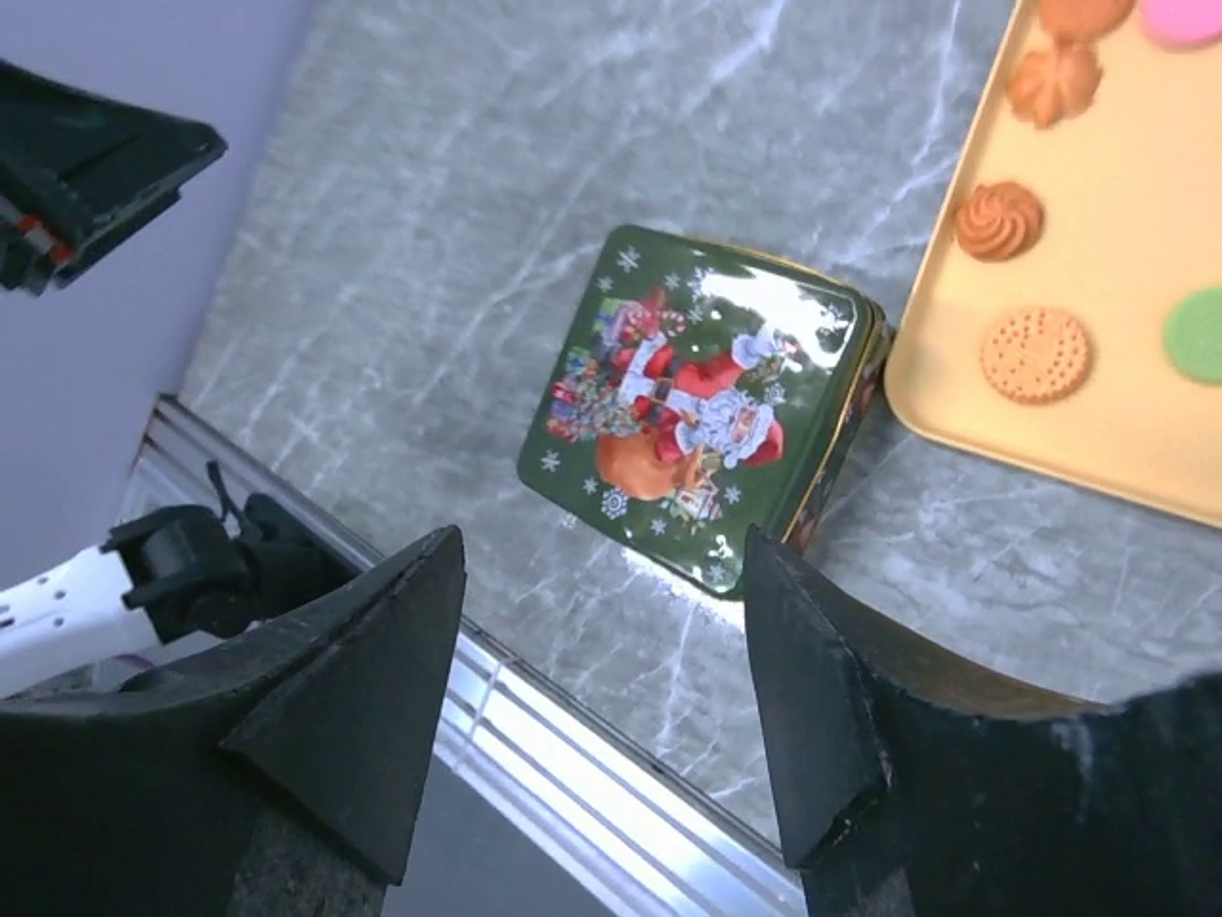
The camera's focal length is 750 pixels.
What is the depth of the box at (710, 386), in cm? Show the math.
True size ≈ 17.1 cm
Opposite edges: (642, 553), (765, 254)
Size in the image = sqrt((765 - 642)^2 + (553 - 254)^2) = 323 px
Distance from the camera = focal length * true size / size in the image = 750 * 17.1 / 323 = 39.7 cm
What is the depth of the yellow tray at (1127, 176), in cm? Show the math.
True size ≈ 21.4 cm
Opposite edges: (1046, 472), (1174, 52)
Size in the image = sqrt((1174 - 1046)^2 + (472 - 52)^2) = 439 px
Distance from the camera = focal length * true size / size in the image = 750 * 21.4 / 439 = 36.6 cm
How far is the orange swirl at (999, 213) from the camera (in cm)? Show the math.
True size ≈ 4.0 cm
Opposite edges: (999, 182), (999, 260)
Size in the image = 260 - 182 = 78 px
Distance from the camera = focal length * true size / size in the image = 750 * 4.0 / 78 = 38.5 cm
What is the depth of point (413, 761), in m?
0.118
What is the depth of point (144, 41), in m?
0.624
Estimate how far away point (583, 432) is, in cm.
43.7
